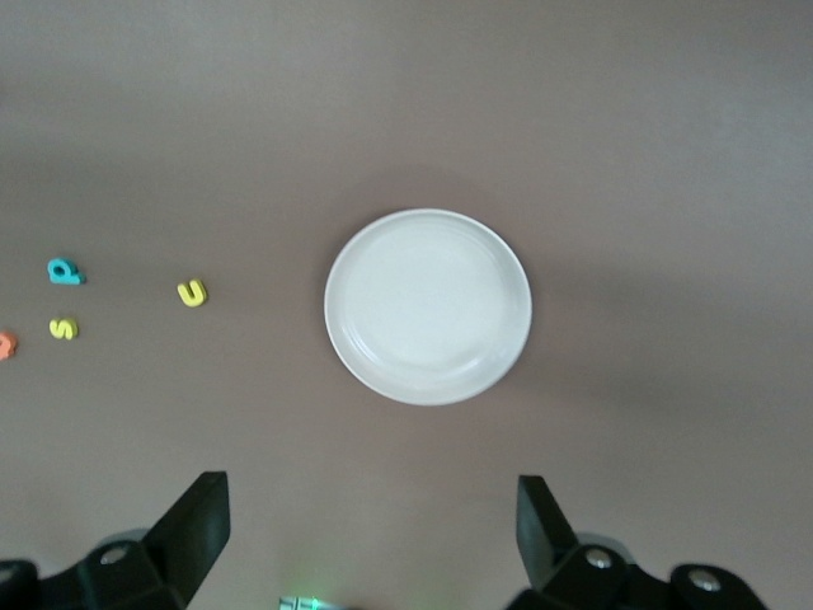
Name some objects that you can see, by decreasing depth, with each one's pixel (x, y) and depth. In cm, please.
- orange letter: [8, 342], 53.1 cm
- yellow letter: [66, 329], 52.1 cm
- yellow letter: [192, 294], 50.6 cm
- white plate: [427, 306], 49.5 cm

